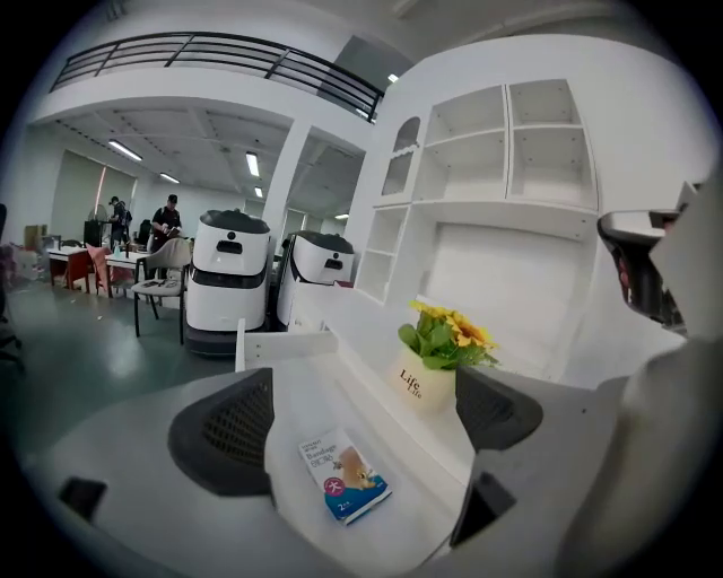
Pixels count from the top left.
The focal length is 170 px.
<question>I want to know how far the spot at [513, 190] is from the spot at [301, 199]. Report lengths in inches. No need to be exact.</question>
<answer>199</answer>
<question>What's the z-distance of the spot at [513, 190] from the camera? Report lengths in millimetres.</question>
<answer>405</answer>
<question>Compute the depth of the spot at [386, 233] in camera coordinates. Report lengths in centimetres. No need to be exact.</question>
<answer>101</answer>
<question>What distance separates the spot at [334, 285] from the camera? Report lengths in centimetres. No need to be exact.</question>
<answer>121</answer>
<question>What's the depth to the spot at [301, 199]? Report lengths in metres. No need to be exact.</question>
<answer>4.35</answer>
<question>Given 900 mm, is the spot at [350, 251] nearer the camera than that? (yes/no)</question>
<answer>no</answer>
